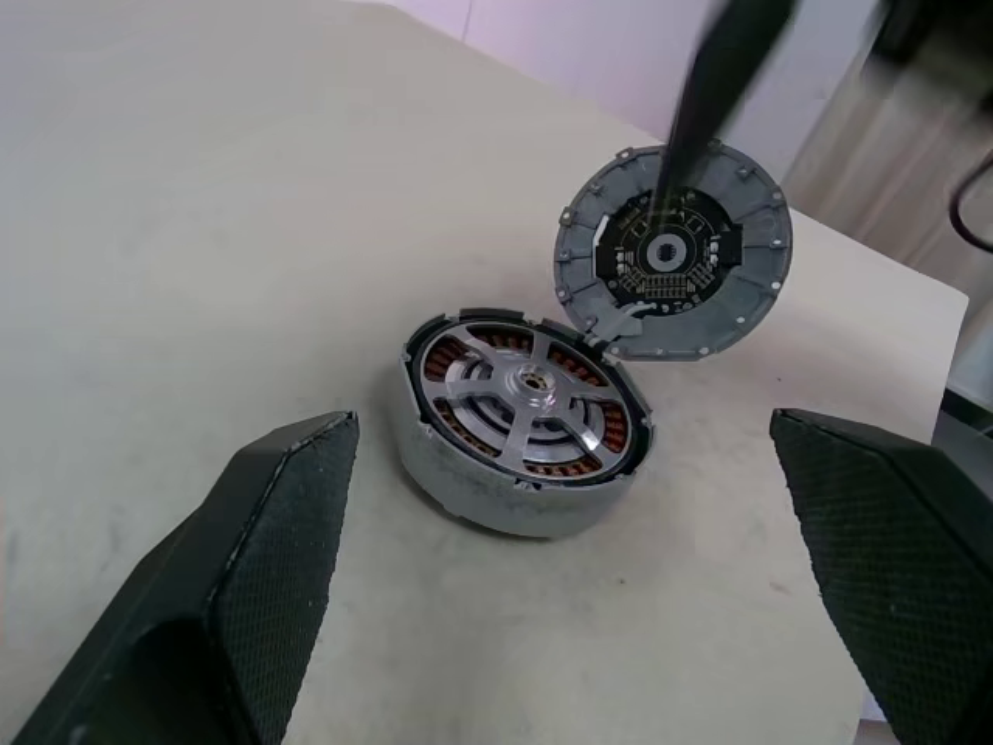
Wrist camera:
Suppose a tracker confused the two and placed the lid at pixel column 674, row 291 at the round grey motor housing at pixel column 522, row 427's location. In the image, is its error toward the left or right? -> left
Suppose someone mistakenly exchanged the positions of the round grey motor housing at pixel column 522, row 427 and the lid at pixel column 674, row 291. Would the lid at pixel column 674, row 291 end up on the right or left of the round grey motor housing at pixel column 522, row 427 from this camera's view? -> left
Once the picture is rotated 180 degrees, which would have the larger top-origin y pixel value, the round grey motor housing at pixel column 522, row 427 or the lid at pixel column 674, row 291? -> the lid
